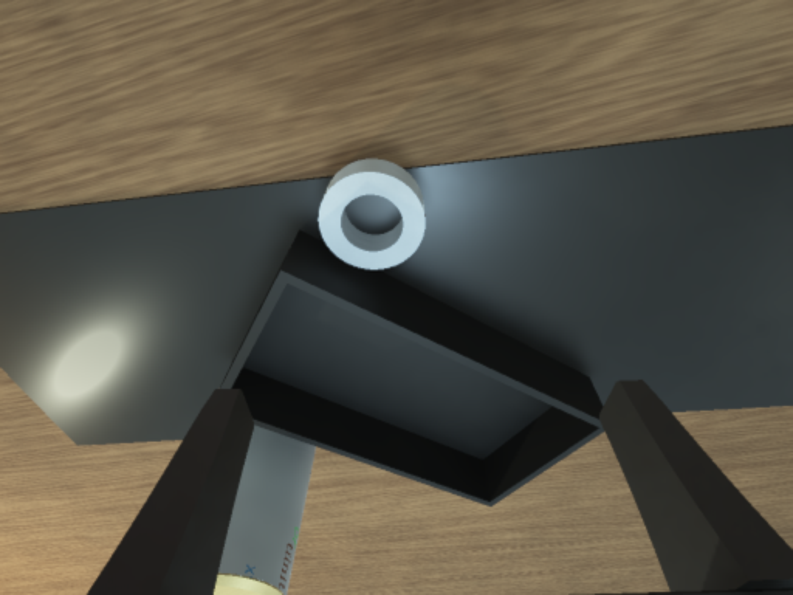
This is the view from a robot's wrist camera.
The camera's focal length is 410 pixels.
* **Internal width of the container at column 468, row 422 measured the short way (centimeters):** 11
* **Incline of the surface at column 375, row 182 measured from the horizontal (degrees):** 1
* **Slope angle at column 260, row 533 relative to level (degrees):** 90
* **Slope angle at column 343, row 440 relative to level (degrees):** 89
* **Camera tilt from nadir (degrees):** 37
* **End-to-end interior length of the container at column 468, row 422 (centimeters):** 22
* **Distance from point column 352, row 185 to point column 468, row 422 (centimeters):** 21
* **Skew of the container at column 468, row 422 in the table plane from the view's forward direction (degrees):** 61
